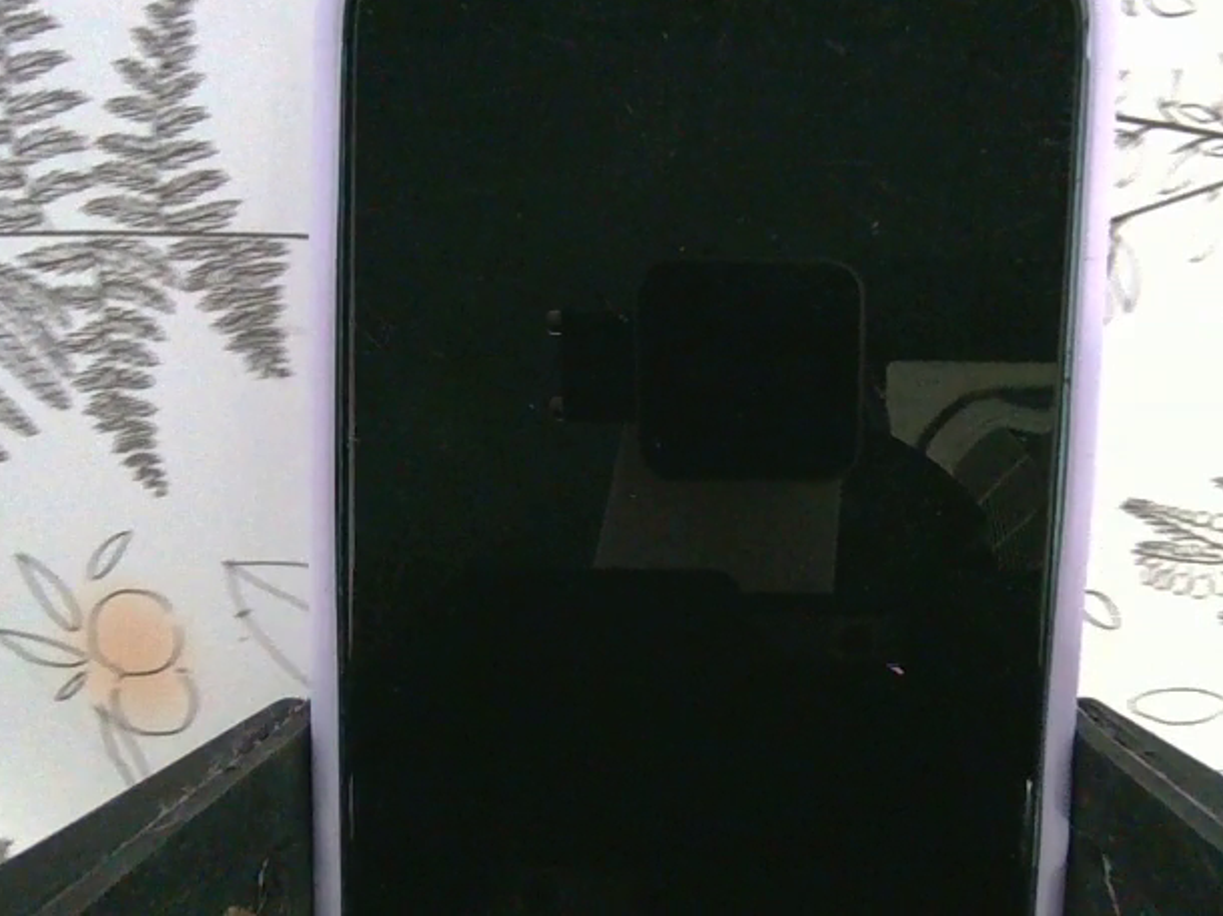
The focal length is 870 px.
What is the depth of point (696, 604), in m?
0.083
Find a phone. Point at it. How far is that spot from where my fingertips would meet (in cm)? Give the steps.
Where the fingertips would meet: at (690, 746), depth ≈ 9.5 cm
Phone: at (720, 249), depth ≈ 8.1 cm
Forward = object depth − fingertip depth = 8.1 − 9.5 = -1.4 cm
Right of the fingertips ≈ 0.3 cm
Down from the fingertips ≈ -5.1 cm
Distance = √(forward² + right² + down²) = √((-1.4)² + 0.3² + (-5.1)²) = 5.3 cm
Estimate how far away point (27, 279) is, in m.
0.096
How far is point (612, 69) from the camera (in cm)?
8.0
